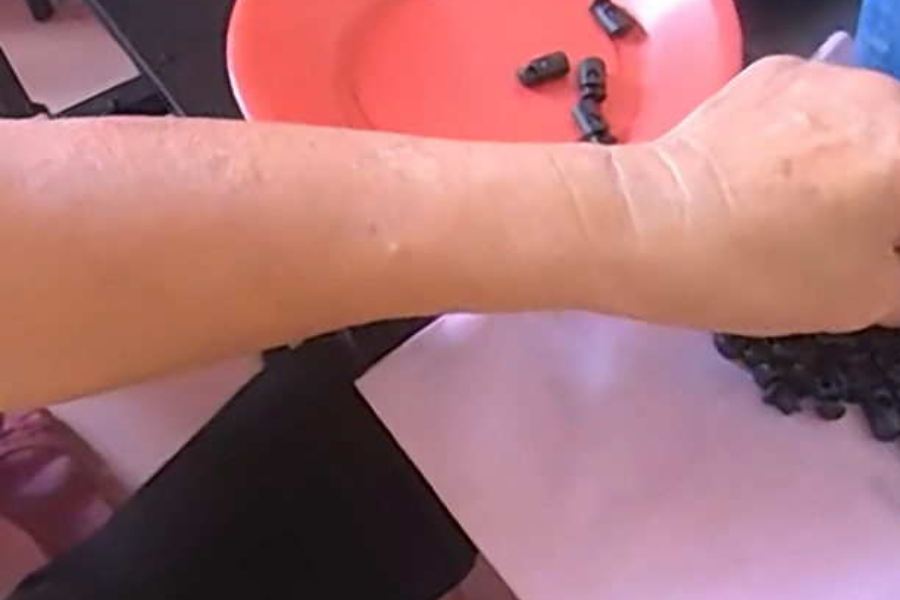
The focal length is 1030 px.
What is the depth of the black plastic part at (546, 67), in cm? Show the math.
Edge pixels: (517, 79), (569, 61)
Actual span ≈ 2.2 cm
Span in the image = √((569 - 517)² + (79 - 61)²) = 55 px
Distance from the camera = focal length × actual span / span in the image = 1030 × 2.2 / 55 = 41.2 cm
